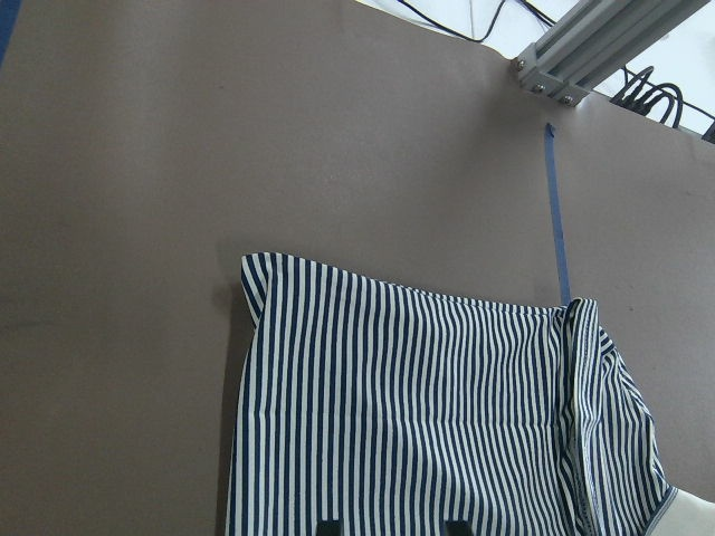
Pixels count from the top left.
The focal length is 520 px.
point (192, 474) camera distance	10.3in.
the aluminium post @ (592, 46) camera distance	16.2in.
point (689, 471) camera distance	16.0in.
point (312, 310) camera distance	12.2in.
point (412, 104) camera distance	15.8in.
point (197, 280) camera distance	11.5in.
